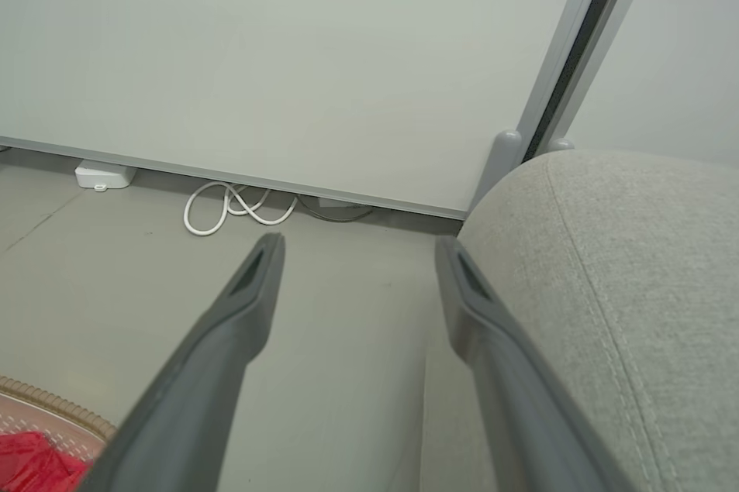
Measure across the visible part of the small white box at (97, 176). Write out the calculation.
Real size ≈ 10.1 cm
Edge pixels: (75, 172), (130, 182)
Size in the image = √((130 - 75)² + (182 - 172)²) = 56 px
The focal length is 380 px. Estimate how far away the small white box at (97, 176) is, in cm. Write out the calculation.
Depth = focal length × real size / size in the image = 380 × 10.1 / 56 = 68.5 cm
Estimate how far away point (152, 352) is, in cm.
48.9
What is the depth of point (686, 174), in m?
0.268
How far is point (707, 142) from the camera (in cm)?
54.2
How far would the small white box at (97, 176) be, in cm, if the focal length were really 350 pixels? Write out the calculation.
Depth = focal length × real size / size in the image = 350 × 10.1 / 56 = 63.1 cm
